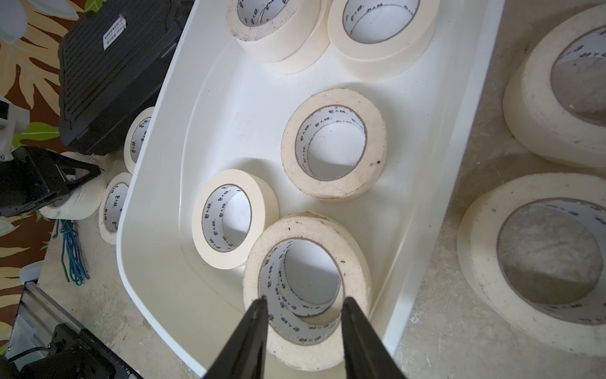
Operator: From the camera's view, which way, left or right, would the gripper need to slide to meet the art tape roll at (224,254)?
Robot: Left.
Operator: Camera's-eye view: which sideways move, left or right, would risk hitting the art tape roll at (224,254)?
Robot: Left.
